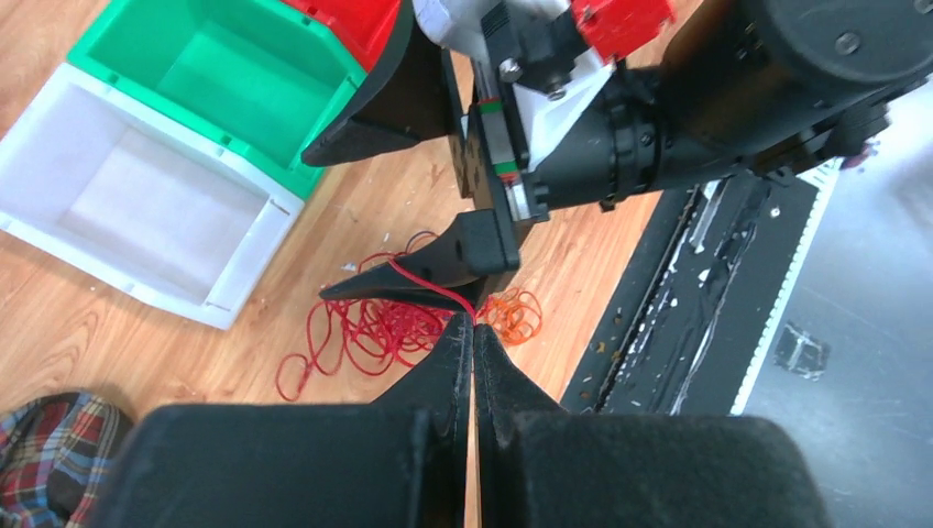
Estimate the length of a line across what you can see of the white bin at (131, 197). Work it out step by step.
Actual size ≈ 12.0 cm
Opposite edges: (96, 276), (179, 123)
Size in the image = √((179 - 96)² + (276 - 123)²) = 174 px
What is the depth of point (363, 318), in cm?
41.5
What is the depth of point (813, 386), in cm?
47.2
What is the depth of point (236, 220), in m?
0.411
